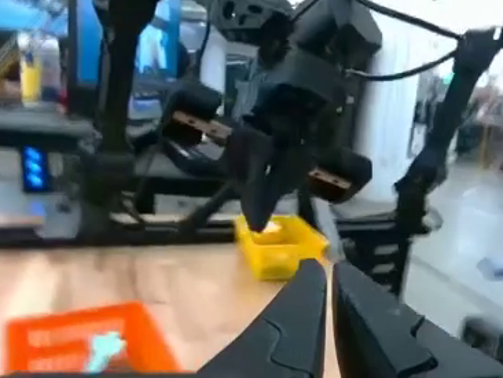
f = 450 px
Q1. Is the orange bin seen at (47, 338) still farther away than 5.5 inches along the line the tool tip is pointing?
(1) Yes
(2) No
A1. 1

Q2. Please say if the orange bin seen at (47, 338) is on the left or right of the tool.
(1) left
(2) right
A2. 1

Q3. which way in the cam pic up or down so the jaws face the orange bin seen at (47, 338)
(1) up
(2) down
A3. 2

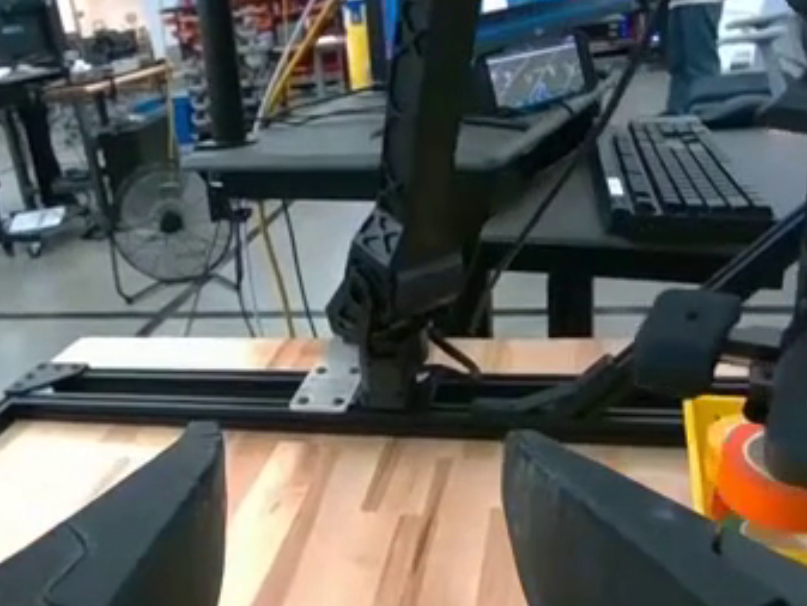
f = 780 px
Q4. Is the orange tape seen at (750, 482) still farther away than 22 inches along the line the tool tip is pointing?
(1) No
(2) Yes
A4. 1

Q5. Please say if the orange tape seen at (750, 482) is on the left or right of the tool.
(1) right
(2) left
A5. 1

Q6. which way in the cam pic up or down so the jaws face the orange tape seen at (750, 482)
(1) down
(2) up
A6. 1

